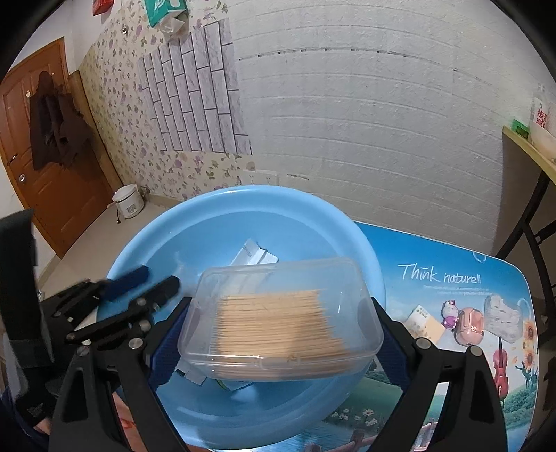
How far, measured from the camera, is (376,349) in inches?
2.98

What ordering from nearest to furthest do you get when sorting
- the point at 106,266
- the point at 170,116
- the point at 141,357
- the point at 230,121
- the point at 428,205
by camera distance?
the point at 141,357 < the point at 428,205 < the point at 230,121 < the point at 170,116 < the point at 106,266

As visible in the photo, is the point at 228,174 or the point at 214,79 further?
the point at 228,174

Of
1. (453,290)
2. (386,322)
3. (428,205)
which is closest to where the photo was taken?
(386,322)

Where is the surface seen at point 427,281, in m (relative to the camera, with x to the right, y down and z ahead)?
(0.200, 0.057, 0.230)

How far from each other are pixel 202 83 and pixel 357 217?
0.834 m

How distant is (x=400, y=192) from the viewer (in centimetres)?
64.0

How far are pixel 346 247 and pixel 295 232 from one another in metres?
0.071

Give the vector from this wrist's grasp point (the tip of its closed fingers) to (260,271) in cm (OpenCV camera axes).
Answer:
(-1.1, -1.9, -1.7)

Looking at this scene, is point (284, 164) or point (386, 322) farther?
point (284, 164)

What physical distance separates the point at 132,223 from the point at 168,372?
1717mm

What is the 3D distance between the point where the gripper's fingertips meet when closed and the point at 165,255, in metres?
0.171

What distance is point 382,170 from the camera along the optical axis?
61.9 centimetres

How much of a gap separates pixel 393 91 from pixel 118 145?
1.830 m

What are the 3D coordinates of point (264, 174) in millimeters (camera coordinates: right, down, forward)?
(-61, -272, 869)

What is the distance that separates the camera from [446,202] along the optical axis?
1.843ft

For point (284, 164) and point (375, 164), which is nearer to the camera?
point (375, 164)

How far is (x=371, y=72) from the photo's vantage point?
0.414m

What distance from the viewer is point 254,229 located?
25.8 centimetres

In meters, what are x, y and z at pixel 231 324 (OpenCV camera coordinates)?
(-0.022, 0.040, 0.092)

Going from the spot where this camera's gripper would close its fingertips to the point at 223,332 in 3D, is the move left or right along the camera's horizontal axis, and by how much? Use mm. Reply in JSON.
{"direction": "left", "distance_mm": 26}

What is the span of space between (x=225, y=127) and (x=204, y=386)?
87.4cm

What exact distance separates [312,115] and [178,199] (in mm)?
1090

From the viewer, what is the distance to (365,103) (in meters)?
0.495

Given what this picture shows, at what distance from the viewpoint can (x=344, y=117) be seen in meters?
0.559

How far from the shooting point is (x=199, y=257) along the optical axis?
262 millimetres

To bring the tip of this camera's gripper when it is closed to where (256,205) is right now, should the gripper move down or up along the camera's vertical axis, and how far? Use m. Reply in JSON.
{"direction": "up", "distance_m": 0.076}
